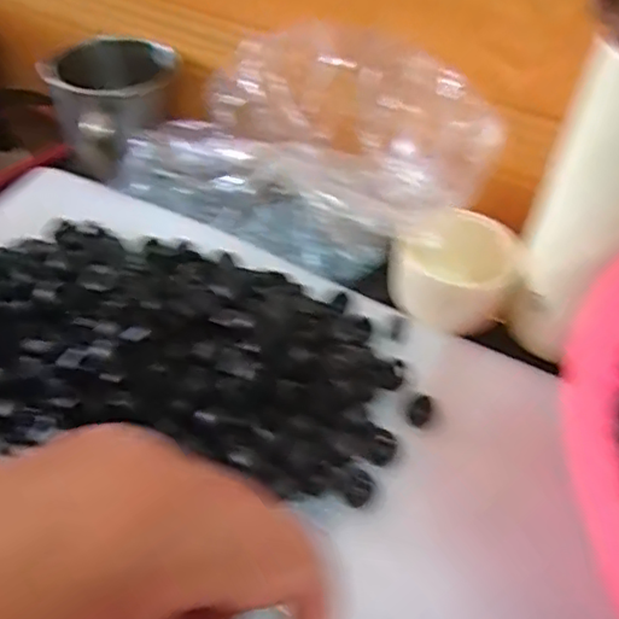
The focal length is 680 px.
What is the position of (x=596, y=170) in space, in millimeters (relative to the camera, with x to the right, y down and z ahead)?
(141, -68, 334)

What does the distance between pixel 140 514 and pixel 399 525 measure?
18.6 cm

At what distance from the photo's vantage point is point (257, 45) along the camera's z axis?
0.40 meters

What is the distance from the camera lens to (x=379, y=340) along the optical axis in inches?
14.77

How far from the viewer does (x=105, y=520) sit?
148mm

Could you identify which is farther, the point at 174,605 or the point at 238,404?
the point at 238,404

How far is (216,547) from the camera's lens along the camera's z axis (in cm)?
15.6

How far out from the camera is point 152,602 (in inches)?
5.91

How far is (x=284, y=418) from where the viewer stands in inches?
12.50

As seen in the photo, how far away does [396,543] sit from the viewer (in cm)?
30.3

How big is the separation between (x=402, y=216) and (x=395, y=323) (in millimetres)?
61

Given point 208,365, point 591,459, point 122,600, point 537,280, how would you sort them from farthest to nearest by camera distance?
point 537,280 → point 208,365 → point 591,459 → point 122,600

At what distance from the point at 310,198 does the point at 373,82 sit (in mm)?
75

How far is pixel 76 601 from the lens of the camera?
143mm

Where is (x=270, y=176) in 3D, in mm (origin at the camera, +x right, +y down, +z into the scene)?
(-23, -78, 401)

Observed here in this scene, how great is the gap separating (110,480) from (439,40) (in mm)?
329

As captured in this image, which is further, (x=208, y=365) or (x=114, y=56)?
(x=114, y=56)

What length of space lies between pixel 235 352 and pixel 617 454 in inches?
6.85

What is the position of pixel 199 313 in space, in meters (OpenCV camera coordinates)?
(-0.055, 0.002, 0.339)

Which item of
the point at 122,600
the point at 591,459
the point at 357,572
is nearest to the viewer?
the point at 122,600

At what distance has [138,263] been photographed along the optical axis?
363 mm

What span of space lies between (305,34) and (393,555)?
29.1 cm

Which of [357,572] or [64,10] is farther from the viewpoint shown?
[64,10]
